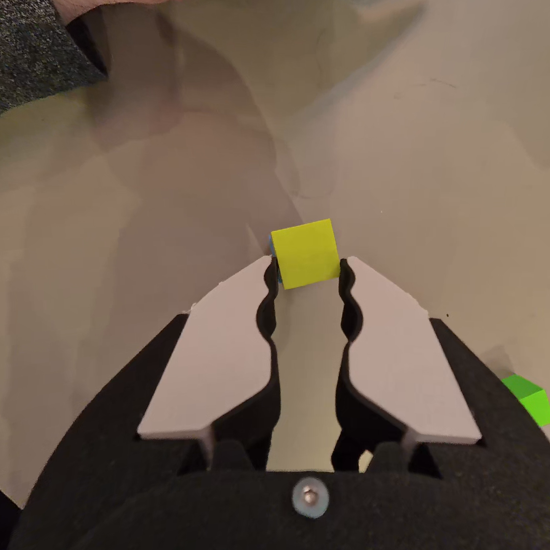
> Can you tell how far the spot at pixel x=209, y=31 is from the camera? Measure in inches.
7.6 inches.
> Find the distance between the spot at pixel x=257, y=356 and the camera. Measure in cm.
7.9 centimeters.
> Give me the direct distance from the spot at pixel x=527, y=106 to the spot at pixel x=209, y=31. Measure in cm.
20.8 centimeters.
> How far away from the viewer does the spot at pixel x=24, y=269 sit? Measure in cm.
20.7 centimeters.
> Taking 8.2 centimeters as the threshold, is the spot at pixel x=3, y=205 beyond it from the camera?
Yes.
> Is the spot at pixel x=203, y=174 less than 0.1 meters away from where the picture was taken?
No.
